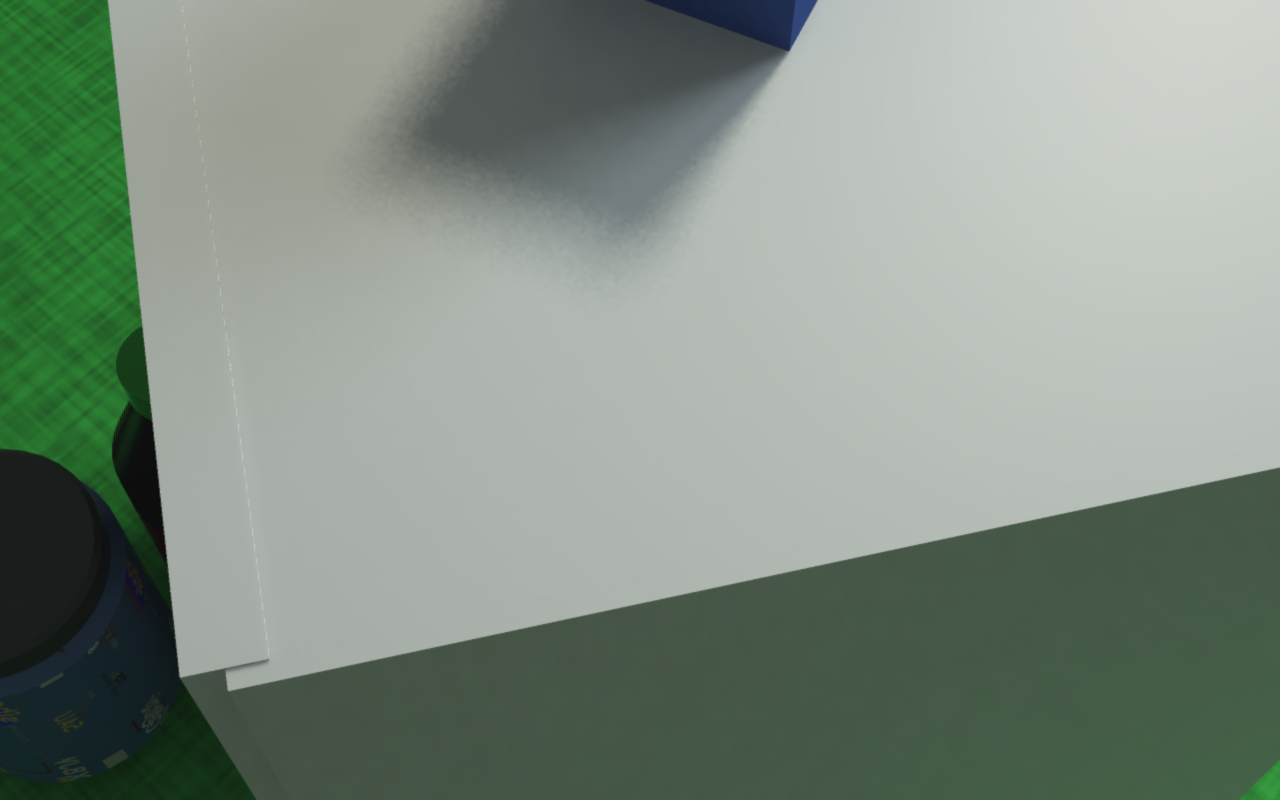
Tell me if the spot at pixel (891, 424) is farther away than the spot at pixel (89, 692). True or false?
false
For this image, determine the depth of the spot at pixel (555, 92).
around 31.3 centimetres
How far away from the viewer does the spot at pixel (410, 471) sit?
around 27.5 centimetres
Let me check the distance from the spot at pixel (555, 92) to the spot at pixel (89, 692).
around 34.9 centimetres
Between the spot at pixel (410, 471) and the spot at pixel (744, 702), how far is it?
around 8.1 centimetres
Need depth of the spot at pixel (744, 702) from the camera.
around 31.5 centimetres
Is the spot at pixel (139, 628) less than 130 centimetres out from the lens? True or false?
true
